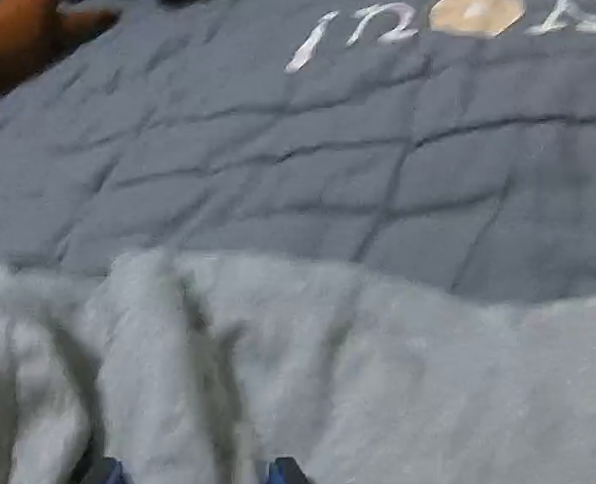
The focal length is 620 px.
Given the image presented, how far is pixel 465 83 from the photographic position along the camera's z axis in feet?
0.980

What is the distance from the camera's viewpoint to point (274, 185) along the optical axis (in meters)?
0.281

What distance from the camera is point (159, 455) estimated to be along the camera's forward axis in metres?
0.139

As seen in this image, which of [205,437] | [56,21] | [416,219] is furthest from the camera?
[56,21]

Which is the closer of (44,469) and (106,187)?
(44,469)

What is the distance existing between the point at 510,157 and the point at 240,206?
119mm

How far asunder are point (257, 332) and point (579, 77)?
21.0 centimetres

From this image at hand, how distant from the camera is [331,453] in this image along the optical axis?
5.94 inches

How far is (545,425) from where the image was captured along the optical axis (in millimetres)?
137

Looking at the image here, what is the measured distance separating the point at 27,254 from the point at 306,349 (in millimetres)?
194

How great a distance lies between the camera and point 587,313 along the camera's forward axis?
0.164m

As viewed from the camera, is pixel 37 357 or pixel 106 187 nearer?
pixel 37 357

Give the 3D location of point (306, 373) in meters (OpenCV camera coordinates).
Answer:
(0.003, 0.035, 0.168)

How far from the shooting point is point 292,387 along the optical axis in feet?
0.542

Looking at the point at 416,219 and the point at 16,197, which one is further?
the point at 16,197

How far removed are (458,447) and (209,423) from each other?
62mm

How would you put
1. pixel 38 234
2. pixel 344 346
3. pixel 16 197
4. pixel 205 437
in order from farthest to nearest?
pixel 16 197 → pixel 38 234 → pixel 344 346 → pixel 205 437

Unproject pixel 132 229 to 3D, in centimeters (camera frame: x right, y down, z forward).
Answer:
(-7.8, -0.7, 29.0)

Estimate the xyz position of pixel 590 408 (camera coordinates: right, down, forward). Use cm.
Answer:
(7.2, 3.7, 13.6)

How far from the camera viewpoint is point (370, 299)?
188 mm

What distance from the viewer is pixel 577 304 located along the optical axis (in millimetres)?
168

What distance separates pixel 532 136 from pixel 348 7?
203 mm
